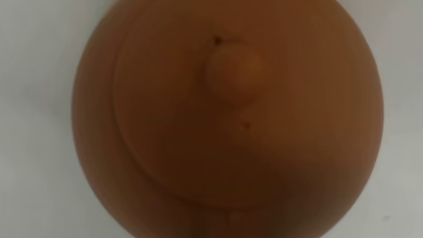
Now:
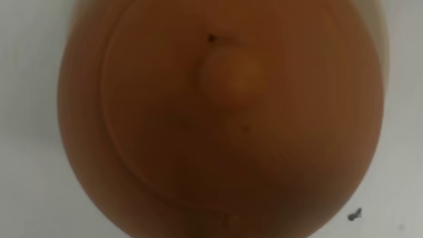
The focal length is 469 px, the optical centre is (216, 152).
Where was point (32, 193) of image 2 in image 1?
[69, 192]
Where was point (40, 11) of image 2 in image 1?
[71, 43]
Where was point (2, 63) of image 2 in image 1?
[43, 86]
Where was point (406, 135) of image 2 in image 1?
[383, 133]
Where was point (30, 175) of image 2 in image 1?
[68, 177]
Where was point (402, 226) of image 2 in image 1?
[385, 213]
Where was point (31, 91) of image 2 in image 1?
[66, 108]
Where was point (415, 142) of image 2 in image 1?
[392, 139]
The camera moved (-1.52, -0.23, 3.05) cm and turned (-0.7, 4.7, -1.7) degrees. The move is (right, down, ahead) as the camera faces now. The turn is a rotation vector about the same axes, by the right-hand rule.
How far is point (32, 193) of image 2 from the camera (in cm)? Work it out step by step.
Same point in image 1: (69, 192)
Lens distortion: small
Without the rotation = (69, 192) rotated by (0.7, -4.7, 1.7) degrees = (25, 182)
Shift in y = 182 − 193 = -11 px
Pixels from centre = 182 − 152 = 30 px
Depth = (focal length × move down − pixels from centre × move ahead) / shift = (469 × (-0.23) − 30 × 3.05) / (-11) = (-107.87 − 91.5) / (-11) = -199.37 / (-11) = 18.1 cm
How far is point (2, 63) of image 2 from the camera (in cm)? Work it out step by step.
Same point in image 1: (43, 86)
Lens distortion: small
Without the rotation = (43, 86) rotated by (0.7, -4.7, 1.7) degrees = (0, 72)
Shift in y = 72 − 63 = 9 px, too small to triangulate
Depth ≈ 16.6 cm
